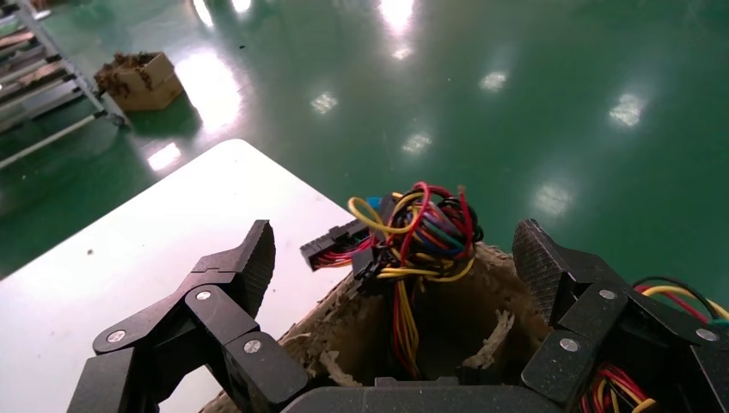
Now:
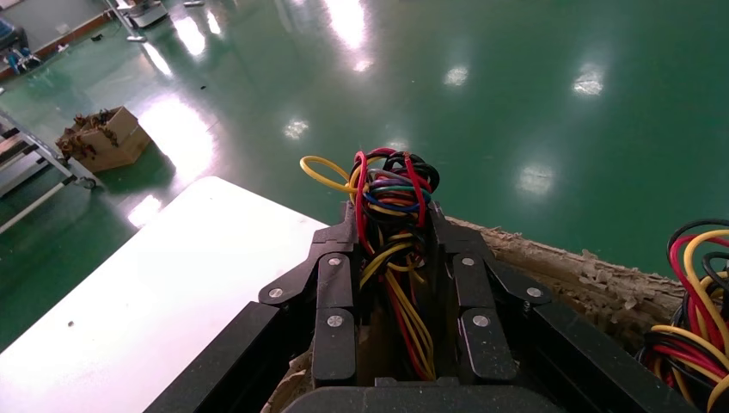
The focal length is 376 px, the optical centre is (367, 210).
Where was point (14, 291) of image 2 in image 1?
[33, 210]
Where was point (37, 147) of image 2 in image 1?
[75, 77]
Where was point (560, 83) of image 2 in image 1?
[597, 108]
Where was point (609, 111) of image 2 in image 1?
[638, 146]
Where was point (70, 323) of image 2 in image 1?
[89, 252]
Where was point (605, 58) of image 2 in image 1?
[647, 92]
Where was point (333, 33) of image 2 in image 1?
[379, 16]
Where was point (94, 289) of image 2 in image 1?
[114, 224]
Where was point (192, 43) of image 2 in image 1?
[238, 1]
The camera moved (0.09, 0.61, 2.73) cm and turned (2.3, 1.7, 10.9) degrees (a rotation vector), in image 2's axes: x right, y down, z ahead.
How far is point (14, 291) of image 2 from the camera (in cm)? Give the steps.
Match in image 1: (33, 210)
Lens distortion: small
Corrected for the turn = (33, 210) rotated by (-2.3, -1.7, -10.9) degrees = (19, 291)
Shift in x = 19 - 14 = 5 px, too small to triangulate
Depth by eye ≈ 181.1 cm
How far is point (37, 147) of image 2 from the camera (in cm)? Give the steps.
Match in image 1: (75, 77)
Lens distortion: small
Corrected for the turn = (75, 77) rotated by (-2.3, -1.7, -10.9) degrees = (41, 150)
Shift in x = 41 - 37 = 4 px, too small to triangulate
Depth by eye ≈ 204.4 cm
